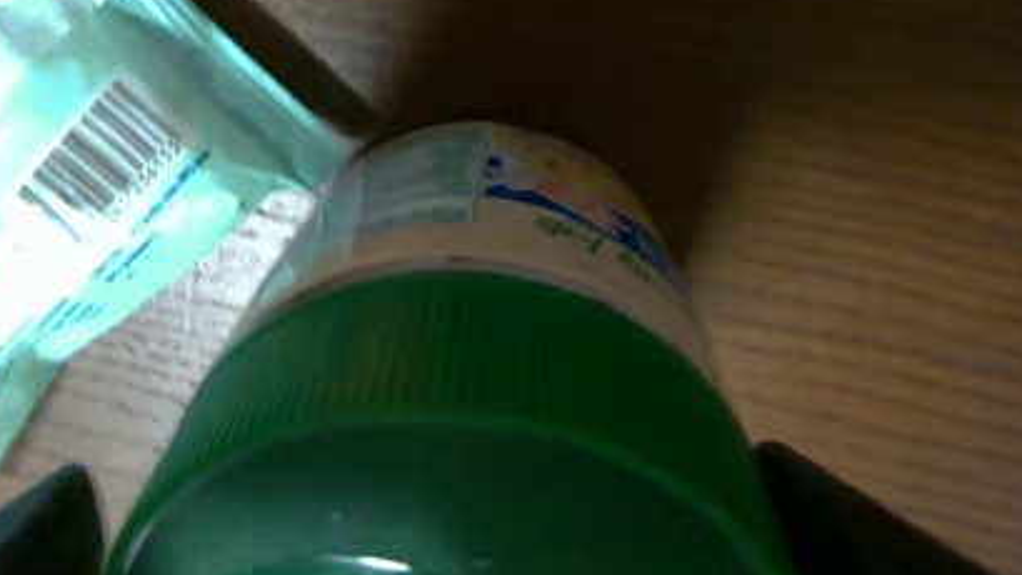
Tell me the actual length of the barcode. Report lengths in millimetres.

23 millimetres

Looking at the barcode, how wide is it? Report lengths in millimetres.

13 millimetres

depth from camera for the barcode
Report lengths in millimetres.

121 millimetres

